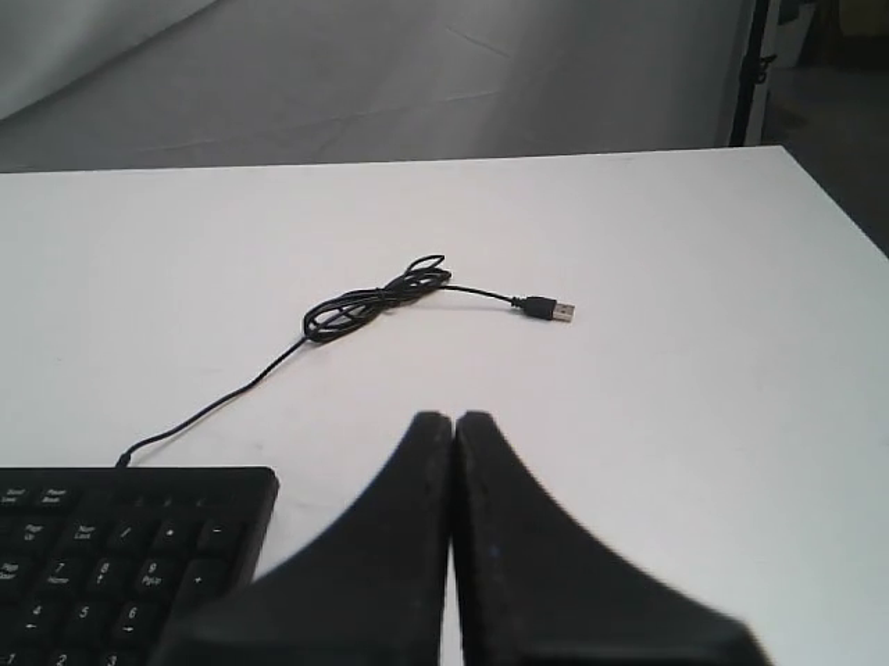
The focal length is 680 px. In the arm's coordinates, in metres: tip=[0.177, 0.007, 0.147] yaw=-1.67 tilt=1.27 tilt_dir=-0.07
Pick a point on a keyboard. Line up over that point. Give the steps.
Keyboard: at (113, 551)
Where the gripper would land: below the picture
Gap right in the picture ≈ -0.139 m
Gap up in the picture ≈ 0.084 m
Picture right, in the arm's axes = (cos(yaw), sin(yaw)) = (cos(-1.67), sin(-1.67)) = (-0.099, -0.995)
Picture up, in the arm's axes = (-sin(yaw), cos(yaw)) = (0.995, -0.099)
Move = gap right · picture right + gap up · picture up = -0.139 · (-0.099, -0.995) + 0.084 · (0.995, -0.099) = (0.097, 0.130) m
New position = tip + move = (0.177, 0.007) + (0.097, 0.130) = (0.274, 0.137) m
Length of the move = √(0.097² + 0.130²) = 0.162 m
Already lined up (within 0.02 m)? 0.162 ≥ 0.02, so no
